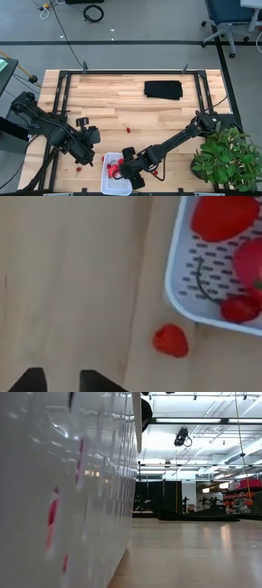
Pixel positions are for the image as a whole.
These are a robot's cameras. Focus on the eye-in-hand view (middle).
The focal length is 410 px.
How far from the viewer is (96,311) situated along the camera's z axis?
0.336 m

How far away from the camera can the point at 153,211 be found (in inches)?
13.62

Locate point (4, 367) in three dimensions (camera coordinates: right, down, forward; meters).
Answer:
(-0.104, 0.061, 0.326)

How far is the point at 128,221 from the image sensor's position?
0.344 m

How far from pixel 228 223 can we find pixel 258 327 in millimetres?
80

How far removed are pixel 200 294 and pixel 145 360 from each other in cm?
6.7

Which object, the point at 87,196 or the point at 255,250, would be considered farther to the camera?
the point at 87,196

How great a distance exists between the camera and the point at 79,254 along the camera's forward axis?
0.339 metres

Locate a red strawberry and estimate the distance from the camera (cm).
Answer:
(224,209), 31.7 cm

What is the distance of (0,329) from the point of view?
32.9cm

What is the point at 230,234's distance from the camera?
32.8 centimetres

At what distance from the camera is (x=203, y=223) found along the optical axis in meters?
0.326

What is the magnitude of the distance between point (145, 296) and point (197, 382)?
0.256ft

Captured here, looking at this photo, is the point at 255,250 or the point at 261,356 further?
the point at 261,356

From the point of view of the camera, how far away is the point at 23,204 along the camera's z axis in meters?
0.339

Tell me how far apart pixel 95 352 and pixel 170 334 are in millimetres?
59

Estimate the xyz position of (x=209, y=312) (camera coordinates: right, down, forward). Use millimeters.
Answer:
(57, 15, 339)
